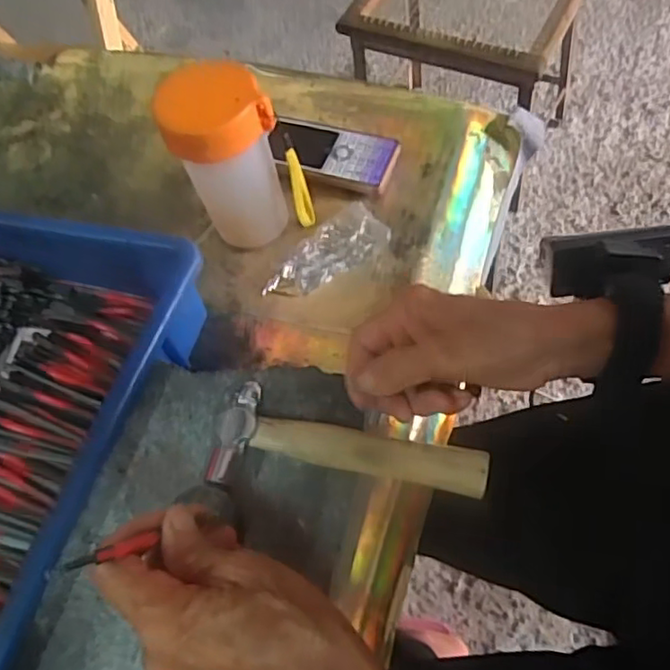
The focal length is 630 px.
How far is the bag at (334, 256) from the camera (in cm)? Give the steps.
Opposite edges: (264, 295), (383, 222)
Real size across the view: about 11.1 cm
Size in the image = sqrt((383 - 264)^2 + (295 - 222)^2) = 140 px
Distance from the camera = focal length * real size / size in the image = 630 * 11.1 / 140 = 50.0 cm
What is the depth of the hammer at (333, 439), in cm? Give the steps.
Opposite edges: (222, 415), (489, 464)
Real size across the view: about 15.1 cm
Size in the image = sqrt((489 - 222)^2 + (464 - 415)^2) = 271 px
Distance from the camera = focal length * real size / size in the image = 630 * 15.1 / 271 = 35.1 cm
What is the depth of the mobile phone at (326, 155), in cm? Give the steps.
Opposite edges: (269, 141), (393, 166)
Real size across the view: about 10.8 cm
Size in the image = sqrt((393 - 269)^2 + (166 - 141)^2) = 126 px
Distance from the camera = focal length * real size / size in the image = 630 * 10.8 / 126 = 54.0 cm
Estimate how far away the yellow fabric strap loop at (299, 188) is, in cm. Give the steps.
Opposite edges: (289, 148), (309, 228)
Real size across the view: about 6.3 cm
Size in the image = sqrt((309 - 289)^2 + (228 - 148)^2) = 82 px
Distance from the camera = focal length * real size / size in the image = 630 * 6.3 / 82 = 48.4 cm
